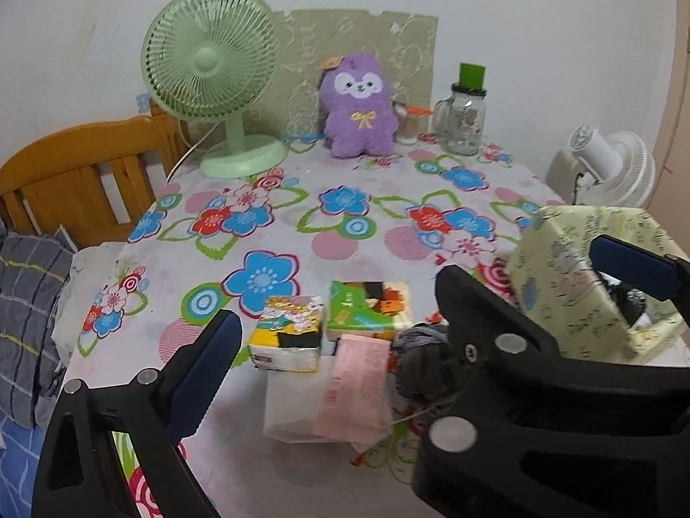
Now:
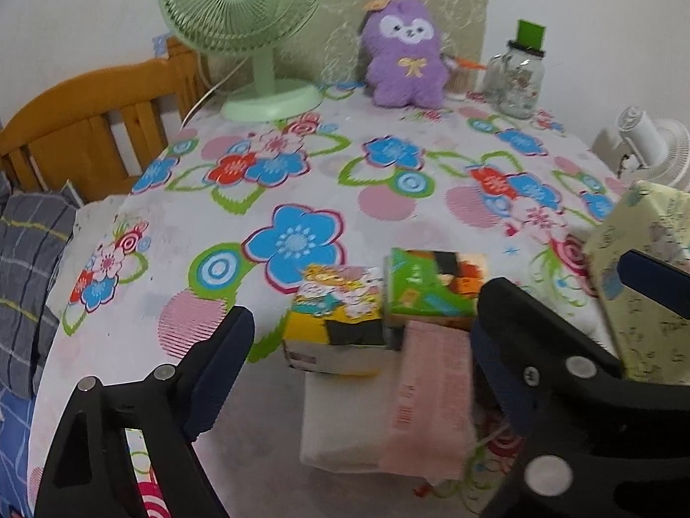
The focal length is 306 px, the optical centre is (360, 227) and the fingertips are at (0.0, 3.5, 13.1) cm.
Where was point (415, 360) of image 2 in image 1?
[344, 360]
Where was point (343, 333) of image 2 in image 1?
[290, 341]
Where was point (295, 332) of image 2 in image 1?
[257, 341]
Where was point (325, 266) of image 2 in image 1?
[282, 297]
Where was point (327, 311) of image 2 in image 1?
[280, 327]
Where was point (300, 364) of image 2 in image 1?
[261, 364]
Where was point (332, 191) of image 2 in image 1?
[291, 238]
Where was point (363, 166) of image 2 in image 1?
[317, 215]
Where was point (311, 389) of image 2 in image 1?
[270, 383]
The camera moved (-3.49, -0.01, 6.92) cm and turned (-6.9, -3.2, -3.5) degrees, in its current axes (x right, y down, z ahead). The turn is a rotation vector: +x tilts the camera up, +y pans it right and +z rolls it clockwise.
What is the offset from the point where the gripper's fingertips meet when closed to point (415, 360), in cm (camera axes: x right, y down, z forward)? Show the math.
In image 1: (344, 360)
Lens distortion: too large to triangulate
Estimated depth ≈ 15.1 cm
Right of the camera ≈ 2.9 cm
Down from the camera ≈ 7.1 cm
From the fingertips = (right, down, depth) - fingertips = (2.9, 7.1, 15.1) - (0.0, 3.5, 13.1) = (2.9, 3.6, 2.0) cm
Between the fingers? no
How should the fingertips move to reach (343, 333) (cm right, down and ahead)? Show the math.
In image 1: (290, 341)
Lens distortion: too large to triangulate
Estimated depth ≈ 14.7 cm
Right of the camera ≈ -0.8 cm
Down from the camera ≈ 5.3 cm
From the fingertips = (right, down, depth) - fingertips = (-0.8, 5.3, 14.7) - (0.0, 3.5, 13.1) = (-0.8, 1.8, 1.6) cm
Between the fingers? no
